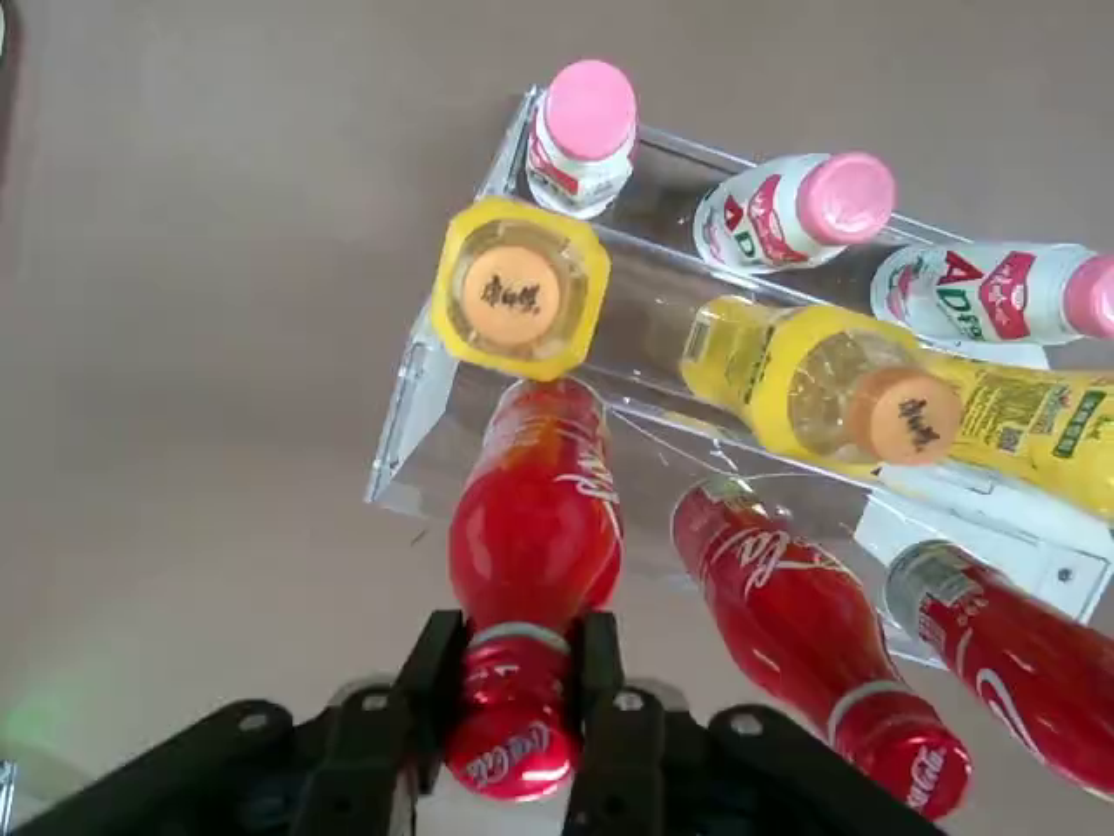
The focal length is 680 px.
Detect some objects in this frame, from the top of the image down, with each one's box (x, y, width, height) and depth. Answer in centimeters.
1. white bottle pink cap: [545, 59, 92, 103]; 28.8 cm
2. white bottle pink cap: [797, 152, 99, 94]; 29.7 cm
3. yellow bottle: [432, 197, 179, 184]; 19.5 cm
4. yellow bottle: [681, 296, 278, 179]; 23.4 cm
5. yellow bottle: [929, 355, 185, 166]; 23.1 cm

